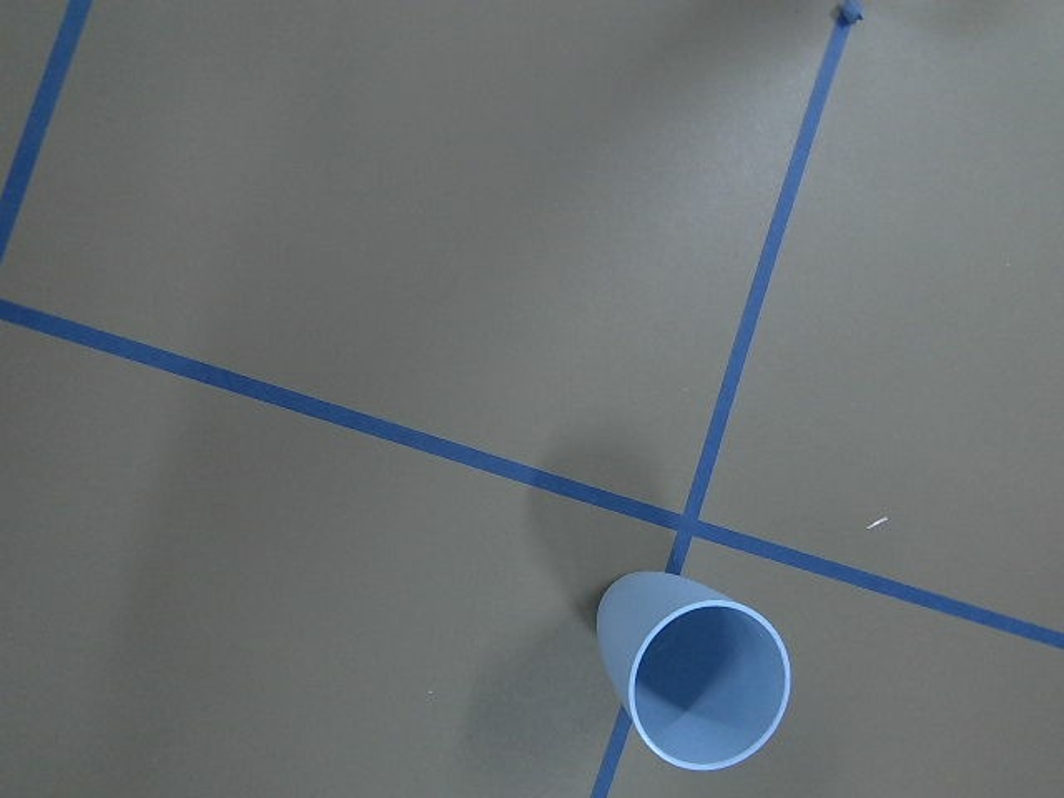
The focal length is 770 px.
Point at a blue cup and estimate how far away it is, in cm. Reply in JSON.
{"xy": [695, 664], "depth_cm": 42.5}
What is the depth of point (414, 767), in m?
0.435
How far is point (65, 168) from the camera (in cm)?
39.3
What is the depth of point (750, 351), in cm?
46.3
